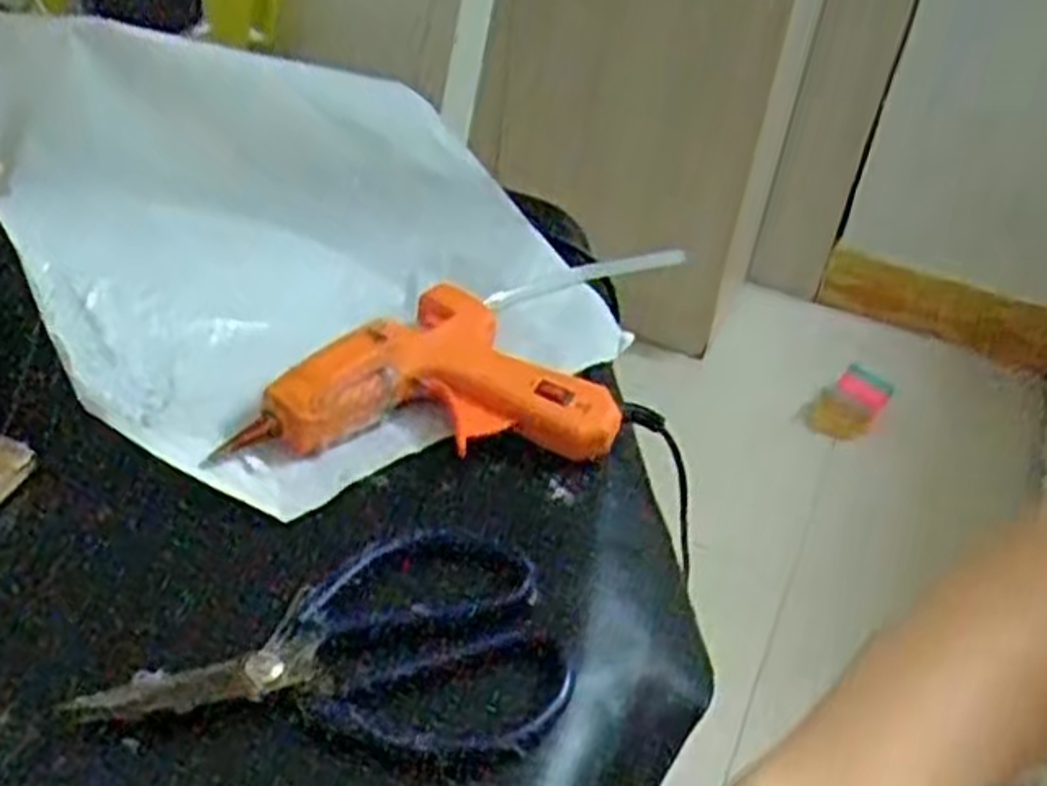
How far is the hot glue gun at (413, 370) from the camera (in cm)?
45.7
